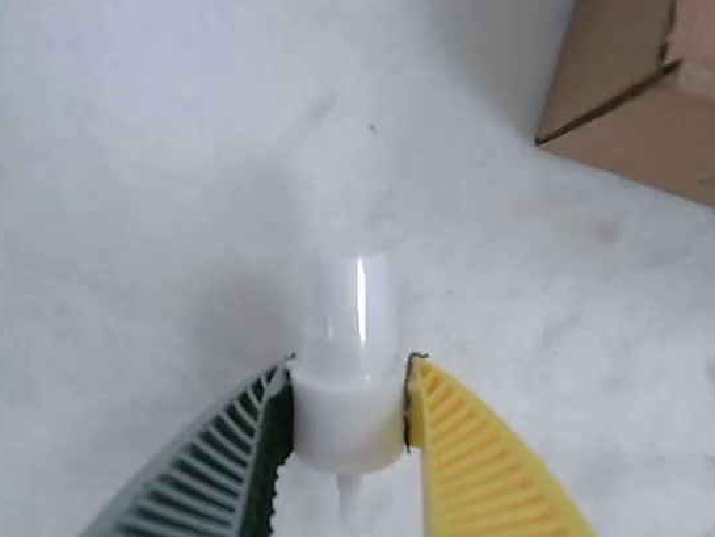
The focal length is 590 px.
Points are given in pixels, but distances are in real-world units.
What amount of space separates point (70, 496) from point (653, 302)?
0.523 feet

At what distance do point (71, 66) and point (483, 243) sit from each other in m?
0.114

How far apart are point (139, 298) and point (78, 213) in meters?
0.026

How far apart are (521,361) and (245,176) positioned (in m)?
0.088

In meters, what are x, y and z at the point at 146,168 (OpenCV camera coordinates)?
(-0.053, -0.025, 0.151)

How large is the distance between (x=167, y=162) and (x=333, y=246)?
0.154 feet

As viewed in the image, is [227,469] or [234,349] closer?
[227,469]

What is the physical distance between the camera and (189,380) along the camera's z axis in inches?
5.82

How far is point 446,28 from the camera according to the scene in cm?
16.3

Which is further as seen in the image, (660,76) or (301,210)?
(301,210)

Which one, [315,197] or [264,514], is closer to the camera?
[264,514]

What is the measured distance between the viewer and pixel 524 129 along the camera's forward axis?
0.163 m

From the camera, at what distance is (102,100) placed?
0.495ft

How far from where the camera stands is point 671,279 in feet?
0.540

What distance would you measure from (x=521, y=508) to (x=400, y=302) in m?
0.075

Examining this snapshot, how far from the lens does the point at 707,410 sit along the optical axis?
6.42 inches

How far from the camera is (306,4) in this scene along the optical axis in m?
0.159

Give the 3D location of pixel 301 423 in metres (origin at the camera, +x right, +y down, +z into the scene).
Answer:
(-0.011, 0.031, 0.119)

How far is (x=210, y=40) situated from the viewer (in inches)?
6.11

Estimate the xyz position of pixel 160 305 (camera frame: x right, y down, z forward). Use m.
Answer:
(-0.049, 0.009, 0.148)

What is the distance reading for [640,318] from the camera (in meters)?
0.163
